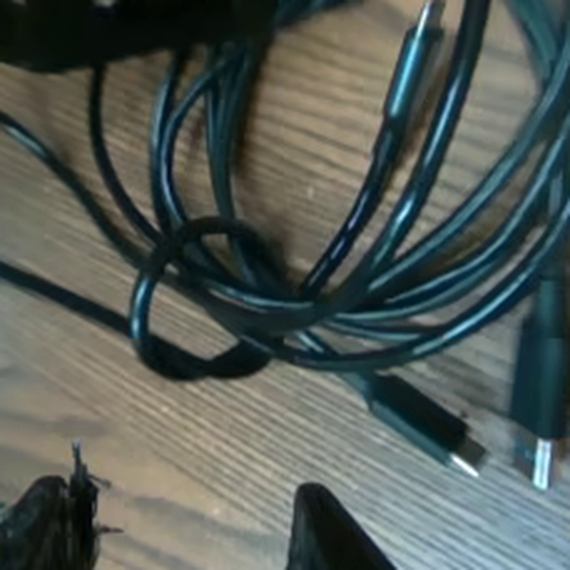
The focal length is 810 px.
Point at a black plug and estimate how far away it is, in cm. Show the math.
Pixel: (543, 364)
Endpoints: (531, 478), (556, 268)
Span in the image = sqrt((556 - 531)^2 + (478 - 268)^2) = 211 px
Actual span: about 5.3 cm
Depth = focal length * actual span / span in the image = 810 * 5.3 / 211 = 20.3 cm
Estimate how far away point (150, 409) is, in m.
0.268
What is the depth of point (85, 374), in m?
0.285
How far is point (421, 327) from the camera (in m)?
0.208
